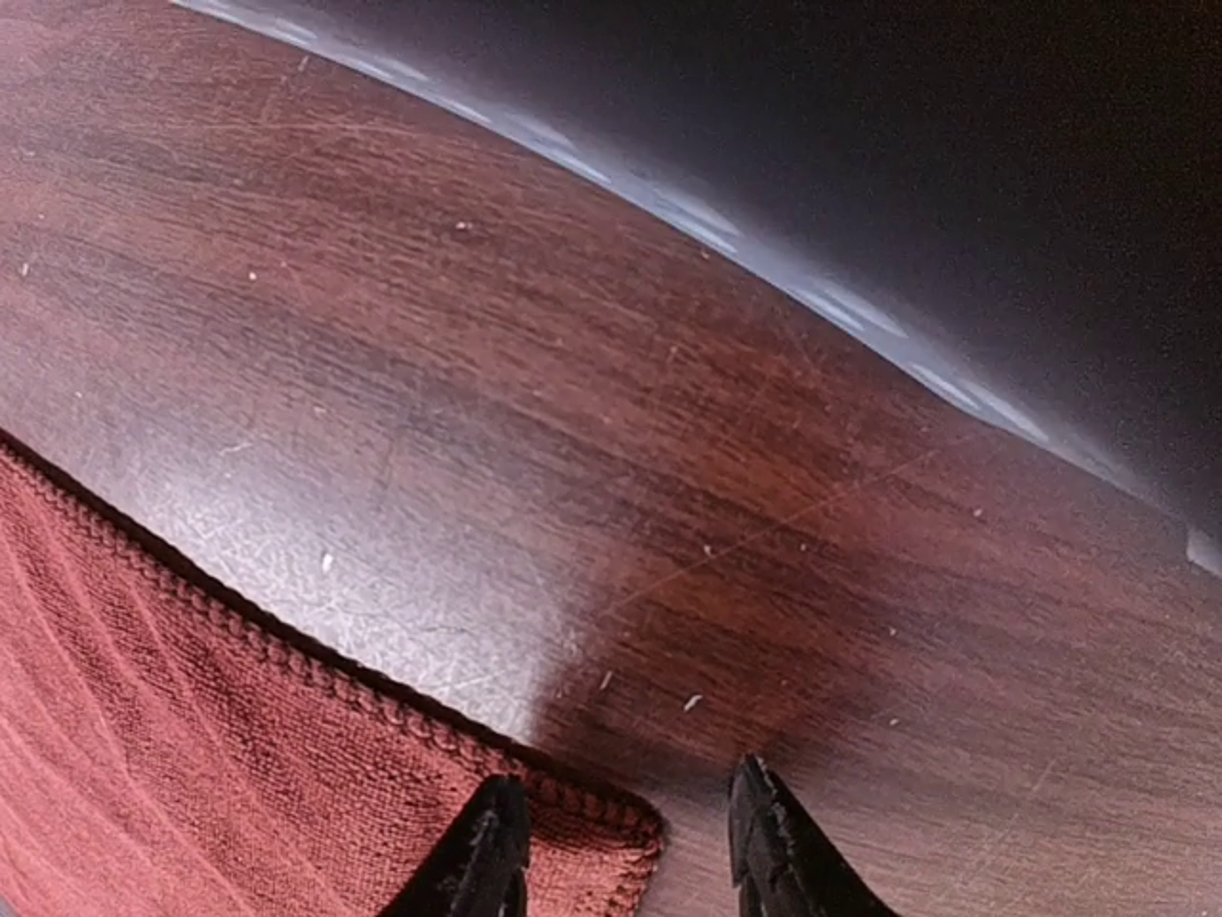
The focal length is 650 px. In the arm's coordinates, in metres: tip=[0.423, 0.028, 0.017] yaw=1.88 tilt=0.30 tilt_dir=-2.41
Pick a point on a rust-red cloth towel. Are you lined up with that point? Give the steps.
Rust-red cloth towel: at (201, 765)
Spot straight below the gripper: (635, 778)
Error right in the image ≈ -0.098 m
Error up in the image ≈ -0.016 m, ignoring height (the point only appears above the landing spot because of the viewpoint)
Image right, in the arm's axes = (cos(yaw), sin(yaw)) = (cos(1.88), sin(1.88)) = (-0.304, 0.953)
Image up, in the arm's axes = (-sin(yaw), cos(yaw)) = (-0.953, -0.304)
Move = error right × image right + error up × image up = -0.098 × (-0.304, 0.953) + (-0.016) × (-0.953, -0.304) = (0.045, -0.089) m
New position = tip + move = (0.423, 0.028) + (0.045, -0.089) = (0.468, -0.061) m
Length of the move = √(0.045² + (-0.089)²) = 0.100 m
Lined up (within 0.02 m)? 0.100 ≥ 0.02, so no
